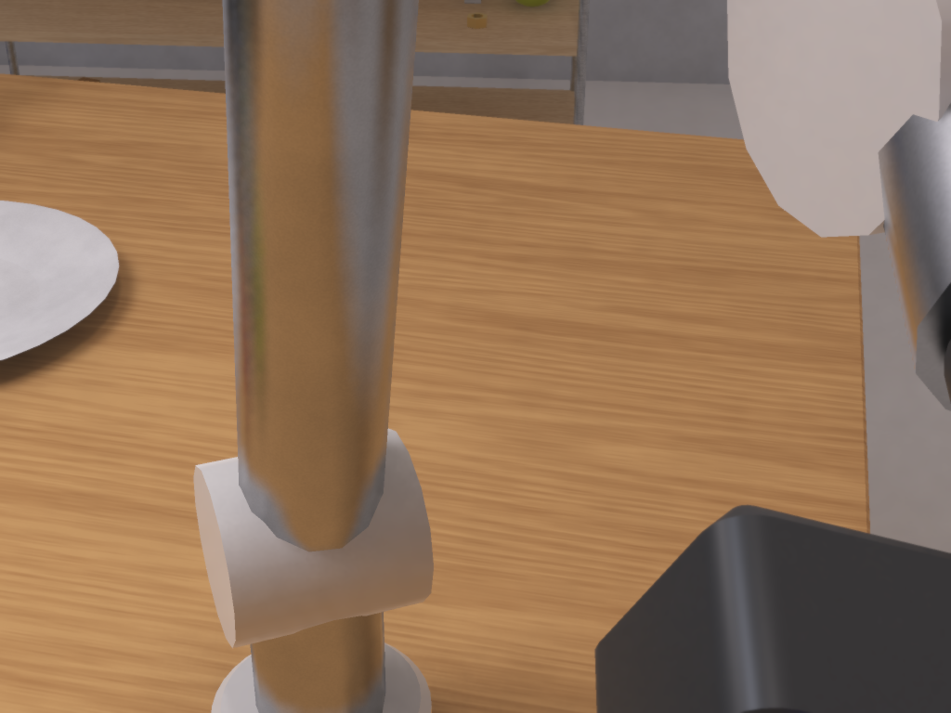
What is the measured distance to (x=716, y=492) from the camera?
718 mm

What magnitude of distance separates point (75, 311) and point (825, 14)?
26.23 inches

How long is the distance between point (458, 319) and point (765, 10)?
61.5cm

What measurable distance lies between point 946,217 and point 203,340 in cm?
67.6

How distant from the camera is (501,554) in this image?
2.211ft

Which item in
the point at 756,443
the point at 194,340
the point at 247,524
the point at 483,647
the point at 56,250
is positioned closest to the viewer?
the point at 247,524

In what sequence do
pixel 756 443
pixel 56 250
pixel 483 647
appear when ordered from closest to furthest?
pixel 483 647 < pixel 756 443 < pixel 56 250

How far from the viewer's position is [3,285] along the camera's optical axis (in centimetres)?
88.9

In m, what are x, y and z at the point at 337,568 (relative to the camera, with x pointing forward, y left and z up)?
(0.475, 0.046, -0.071)

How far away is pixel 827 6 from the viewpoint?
23.8cm

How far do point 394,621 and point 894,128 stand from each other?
1.466 ft

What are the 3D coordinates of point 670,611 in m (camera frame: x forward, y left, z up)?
(0.144, -0.020, -0.026)

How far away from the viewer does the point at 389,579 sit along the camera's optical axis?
484 mm

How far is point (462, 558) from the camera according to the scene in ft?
2.20

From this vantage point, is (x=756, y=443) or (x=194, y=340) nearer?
(x=756, y=443)

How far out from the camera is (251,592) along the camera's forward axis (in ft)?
1.53

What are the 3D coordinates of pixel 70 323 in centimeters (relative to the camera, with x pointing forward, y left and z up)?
(81.8, 23.3, 1.9)

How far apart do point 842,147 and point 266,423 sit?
0.24 m

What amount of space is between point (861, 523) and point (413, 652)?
0.23 m

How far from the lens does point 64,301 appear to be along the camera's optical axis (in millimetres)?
858

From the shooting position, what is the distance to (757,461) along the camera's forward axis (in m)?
0.74

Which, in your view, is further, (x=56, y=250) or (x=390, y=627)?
(x=56, y=250)
